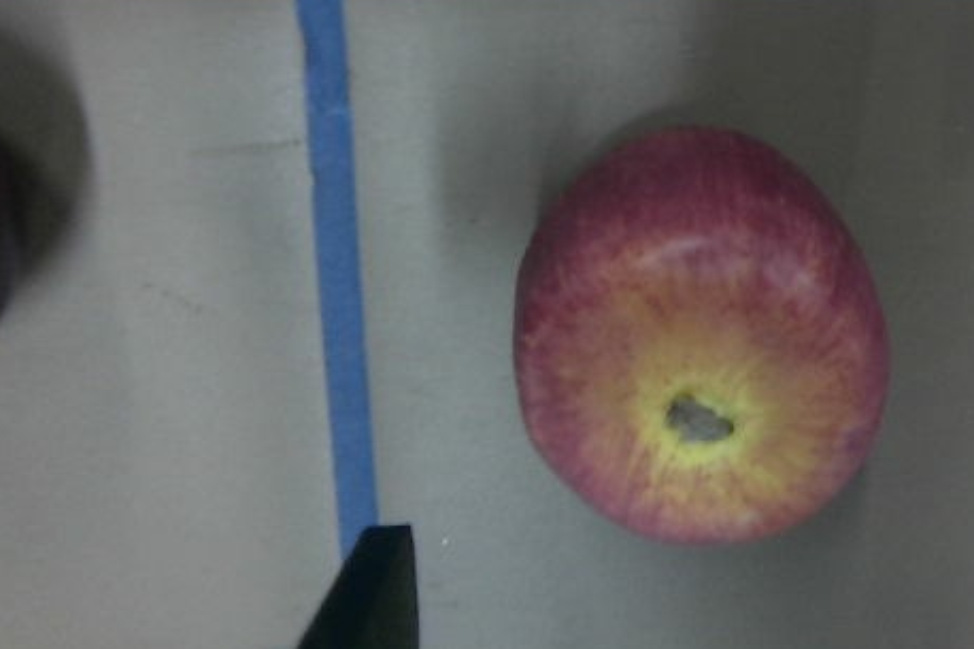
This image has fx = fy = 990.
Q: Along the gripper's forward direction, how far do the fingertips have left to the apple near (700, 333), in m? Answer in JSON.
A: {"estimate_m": 0.013}
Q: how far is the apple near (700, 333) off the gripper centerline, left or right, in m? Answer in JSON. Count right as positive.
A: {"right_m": -0.001}
